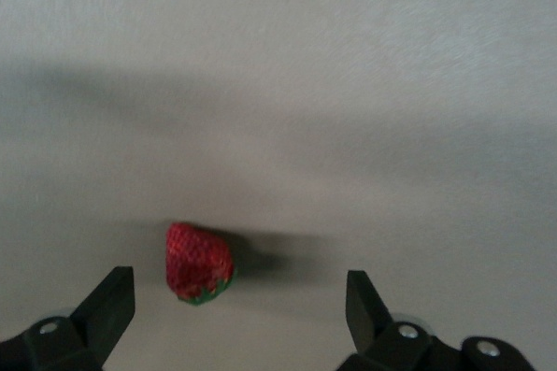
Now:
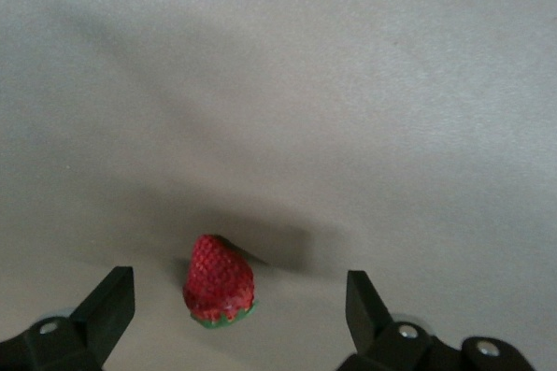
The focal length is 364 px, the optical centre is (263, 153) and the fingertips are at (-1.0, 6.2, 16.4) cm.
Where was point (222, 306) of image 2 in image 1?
[200, 280]
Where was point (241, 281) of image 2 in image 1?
[212, 254]
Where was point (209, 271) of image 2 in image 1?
[181, 253]
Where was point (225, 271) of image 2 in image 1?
[195, 249]
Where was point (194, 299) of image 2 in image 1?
[174, 281]
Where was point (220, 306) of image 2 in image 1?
[198, 281]
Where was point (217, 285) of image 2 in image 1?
[190, 263]
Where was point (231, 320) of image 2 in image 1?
[212, 292]
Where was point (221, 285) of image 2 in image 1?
[194, 262]
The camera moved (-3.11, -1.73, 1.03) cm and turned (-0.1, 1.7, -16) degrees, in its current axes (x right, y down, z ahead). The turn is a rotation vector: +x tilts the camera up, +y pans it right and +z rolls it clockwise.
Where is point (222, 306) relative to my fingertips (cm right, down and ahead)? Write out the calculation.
Match in image 1: (200, 280)
Lens distortion: small
Without the rotation = (200, 280) rotated by (0.1, -1.7, 16) degrees = (156, 256)
Parallax in x = 156 - 222 = -66 px
Pixels from centre = 156 - 263 = -107 px
Depth = (focal length * move right - pixels from centre * move ahead) / parallax = (364 * (-3.11) - (-107) * 1.03) / (-66) = (-1132.04 - (-110.21)) / (-66) = -1021.83 / (-66) = 15.5 cm
Right of the camera = (x - centre x) * depth / focal length = (222 - 263) * 15.5 / 364 = -1.7 cm
Down from the camera = (y - centre y) * depth / focal length = (306 - 153) * 15.5 / 364 = 6.5 cm
From the fingertips = (right, down, depth) - fingertips = (-1.7, 6.5, 15.5) - (-1.0, 6.2, 16.4) = (-0.7, 0.3, -0.9) cm
Would closing now pinch that exact spot? yes
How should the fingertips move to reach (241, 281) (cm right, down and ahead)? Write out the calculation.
Match in image 1: (212, 254)
Lens distortion: small
Without the rotation = (212, 254) rotated by (0.1, -1.7, 16) degrees = (175, 234)
Parallax in x = 175 - 241 = -66 px
Pixels from centre = 175 - 263 = -88 px
Depth = (focal length * move right - pixels from centre * move ahead) / parallax = (364 * (-3.11) - (-88) * 1.03) / (-66) = (-1132.04 - (-90.64)) / (-66) = -1041.4 / (-66) = 15.8 cm
Right of the camera = (x - centre x) * depth / focal length = (241 - 263) * 15.8 / 364 = -1.0 cm
Down from the camera = (y - centre y) * depth / focal length = (281 - 153) * 15.8 / 364 = 5.6 cm
From the fingertips = (right, down, depth) - fingertips = (-1.0, 5.6, 15.8) - (-1.0, 6.2, 16.4) = (0.0, -0.6, -0.6) cm
Would closing now pinch that exact spot? yes
